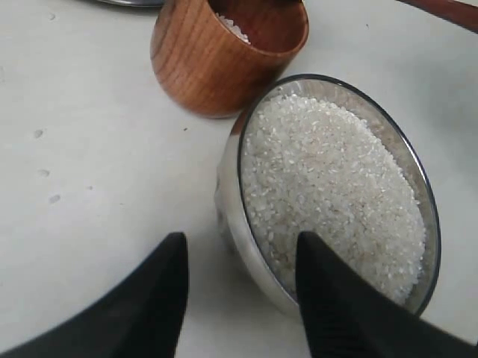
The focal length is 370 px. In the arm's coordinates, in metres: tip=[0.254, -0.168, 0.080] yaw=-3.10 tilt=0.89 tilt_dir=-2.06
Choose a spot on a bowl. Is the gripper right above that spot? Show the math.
Bowl: at (208, 70)
Where the gripper would land: (150, 277)
Error right in the image ~ 0.003 m
Error up in the image ~ 0.096 m
Image right, in the arm's axes = (cos(yaw), sin(yaw)) = (cos(-3.10), sin(-3.10)) = (-0.999, -0.042)
Image up, in the arm's axes = (-sin(yaw), cos(yaw)) = (0.042, -0.999)
Move = error right * image right + error up * image up = 0.003 * (-0.999, -0.042) + 0.096 * (0.042, -0.999) = (0.001, -0.096) m
New position = tip + move = (0.254, -0.168) + (0.001, -0.096) = (0.255, -0.264) m
Length of the move = sqrt(0.001**2 + (-0.096)**2) = 0.096 m
Lined up (within 0.02 m)? 0.096 >= 0.02, so no
